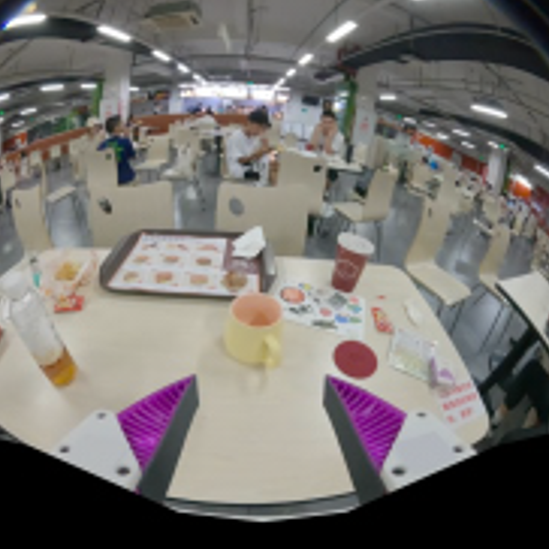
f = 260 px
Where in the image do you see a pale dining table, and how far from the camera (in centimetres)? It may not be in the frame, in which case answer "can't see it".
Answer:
<212, 399>, 36.0cm
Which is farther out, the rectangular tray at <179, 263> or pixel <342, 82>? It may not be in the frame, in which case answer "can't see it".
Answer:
pixel <342, 82>
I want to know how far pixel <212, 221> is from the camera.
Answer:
277.7cm
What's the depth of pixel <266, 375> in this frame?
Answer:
41.2cm
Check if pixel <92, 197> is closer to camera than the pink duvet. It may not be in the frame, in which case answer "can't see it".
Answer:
can't see it
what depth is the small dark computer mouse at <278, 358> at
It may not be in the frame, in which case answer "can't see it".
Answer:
can't see it
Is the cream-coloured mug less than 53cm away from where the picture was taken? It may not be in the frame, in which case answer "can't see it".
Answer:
yes
